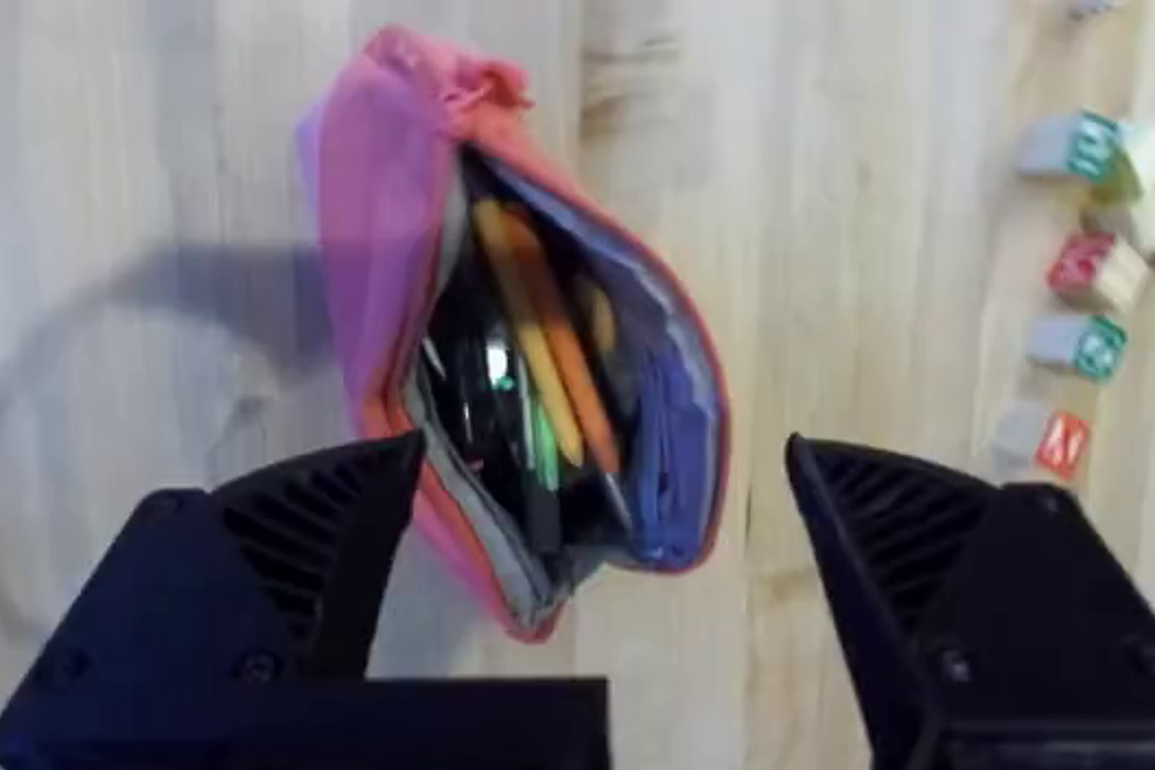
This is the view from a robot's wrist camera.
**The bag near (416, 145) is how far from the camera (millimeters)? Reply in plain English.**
The distance from the camera to the bag near (416, 145) is 241 millimeters.

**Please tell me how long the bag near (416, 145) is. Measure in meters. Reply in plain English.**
The estimated length of the bag near (416, 145) is 0.216 meters.

